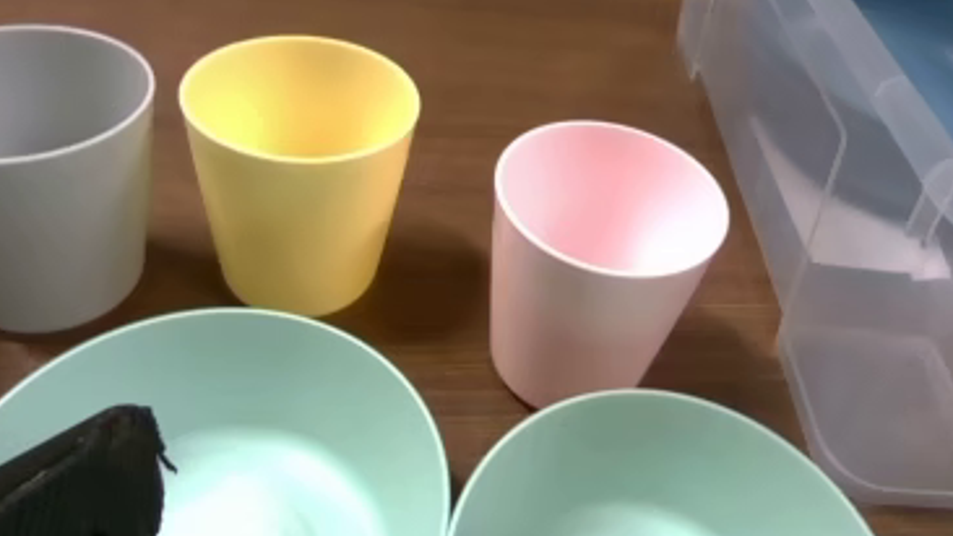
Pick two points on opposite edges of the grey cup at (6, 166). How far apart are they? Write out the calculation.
Physical size: about 9.9 cm
Edges: (6, 27), (6, 329)
Size in the image = 329 - 27 = 302 px
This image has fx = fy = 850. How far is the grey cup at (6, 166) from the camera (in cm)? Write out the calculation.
Distance from the camera = focal length * physical size / size in the image = 850 * 9.9 / 302 = 27.9 cm
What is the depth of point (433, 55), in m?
0.476
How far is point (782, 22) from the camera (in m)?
0.361
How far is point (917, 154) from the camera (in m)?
0.246
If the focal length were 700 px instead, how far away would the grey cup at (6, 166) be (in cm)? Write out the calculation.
Distance from the camera = focal length * physical size / size in the image = 700 * 9.9 / 302 = 22.9 cm
